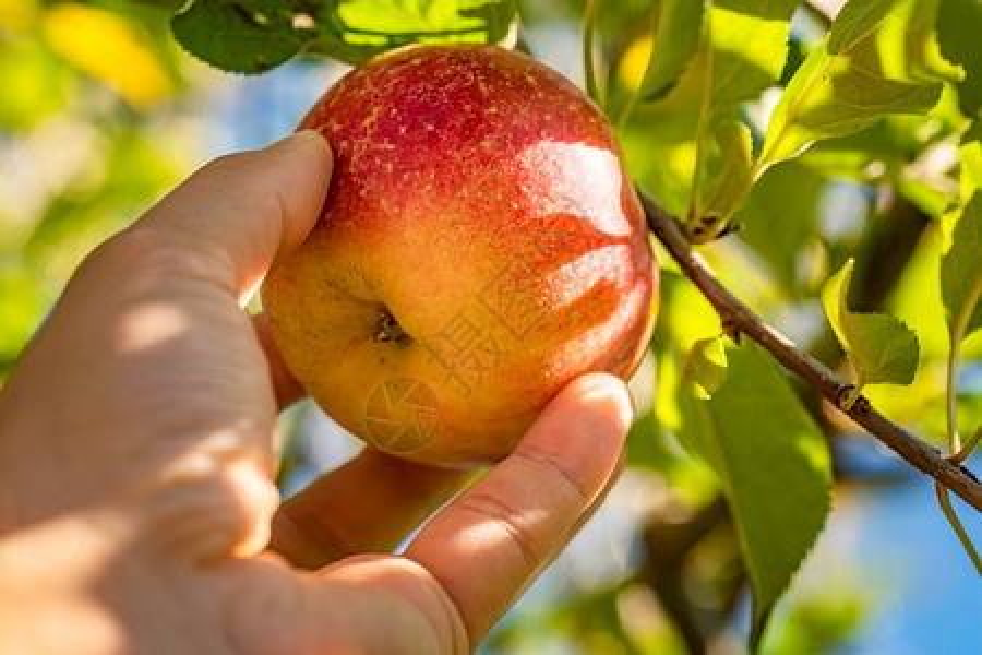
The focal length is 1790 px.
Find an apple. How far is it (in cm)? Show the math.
Pixel: (461, 254)
Edge pixels: (413, 459), (513, 53)
Apparent span = √((513 - 413)² + (459 - 53)²) = 418 px
Physical span ≈ 7.2 cm
Depth = focal length · physical span / apparent span = 1790 · 7.2 / 418 = 30.8 cm
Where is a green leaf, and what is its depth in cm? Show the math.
Pixel: (762, 470)
Edge pixels: (738, 348), (758, 640)
Apparent span = √((758 - 738)² + (640 - 348)²) = 293 px
Physical span ≈ 5.7 cm
Depth = focal length · physical span / apparent span = 1790 · 5.7 / 293 = 34.8 cm
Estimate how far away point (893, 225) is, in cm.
42.6
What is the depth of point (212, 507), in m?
0.268
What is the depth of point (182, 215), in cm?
29.0
